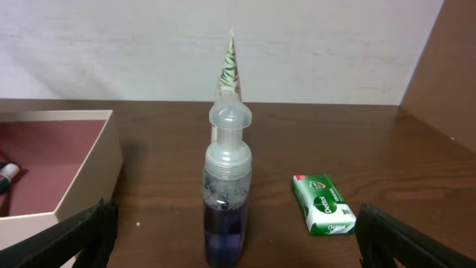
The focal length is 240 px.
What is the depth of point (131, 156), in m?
0.40
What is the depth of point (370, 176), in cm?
39.3
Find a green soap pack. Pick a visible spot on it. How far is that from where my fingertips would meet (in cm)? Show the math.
Where the fingertips would meet: pixel (235, 221), depth ~ 9.5 cm
Green soap pack: pixel (329, 217), depth ~ 28.1 cm
Ahead = object depth - fingertip depth = 28.1 - 9.5 = 18.6 cm
Right of the fingertips ~ 11.0 cm
Down from the fingertips ~ 6.4 cm
Straight-line distance = sqrt(ahead**2 + right**2 + down**2) = sqrt(18.6**2 + 11.0**2 + 6.4**2) = 22.5 cm
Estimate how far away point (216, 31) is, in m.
0.53
